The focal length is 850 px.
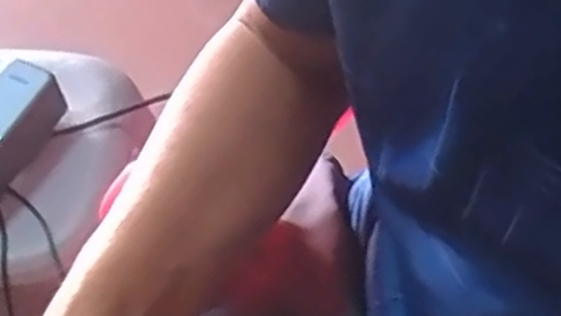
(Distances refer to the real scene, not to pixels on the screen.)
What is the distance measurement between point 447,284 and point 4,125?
0.46 metres

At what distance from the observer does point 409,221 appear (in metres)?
0.39

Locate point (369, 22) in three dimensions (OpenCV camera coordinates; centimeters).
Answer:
(3.5, -5.4, 33.8)

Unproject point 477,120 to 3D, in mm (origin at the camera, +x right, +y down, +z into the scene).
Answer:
(72, -14, 310)

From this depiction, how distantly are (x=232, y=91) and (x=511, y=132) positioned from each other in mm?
173

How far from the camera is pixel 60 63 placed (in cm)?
79.6

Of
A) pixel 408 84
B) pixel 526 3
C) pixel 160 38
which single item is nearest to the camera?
pixel 526 3

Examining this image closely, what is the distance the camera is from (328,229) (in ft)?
1.73

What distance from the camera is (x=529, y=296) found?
0.34 metres

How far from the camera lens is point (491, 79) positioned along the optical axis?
29.5 cm

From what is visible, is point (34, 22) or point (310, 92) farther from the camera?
point (34, 22)

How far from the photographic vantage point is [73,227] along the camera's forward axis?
28.61 inches

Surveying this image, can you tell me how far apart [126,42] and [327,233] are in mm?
1334

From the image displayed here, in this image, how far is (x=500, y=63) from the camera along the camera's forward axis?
288 mm

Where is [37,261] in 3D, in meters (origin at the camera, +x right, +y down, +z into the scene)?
(-0.202, 0.085, 0.705)

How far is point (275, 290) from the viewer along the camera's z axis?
0.49 metres

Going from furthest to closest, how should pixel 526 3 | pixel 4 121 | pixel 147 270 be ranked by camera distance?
pixel 4 121 → pixel 147 270 → pixel 526 3

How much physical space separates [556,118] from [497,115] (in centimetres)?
2.6

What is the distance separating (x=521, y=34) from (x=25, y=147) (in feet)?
1.81

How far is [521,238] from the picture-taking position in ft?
1.07

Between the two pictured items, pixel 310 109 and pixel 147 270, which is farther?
pixel 310 109

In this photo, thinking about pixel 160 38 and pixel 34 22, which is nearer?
pixel 34 22

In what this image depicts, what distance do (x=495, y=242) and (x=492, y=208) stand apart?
17mm
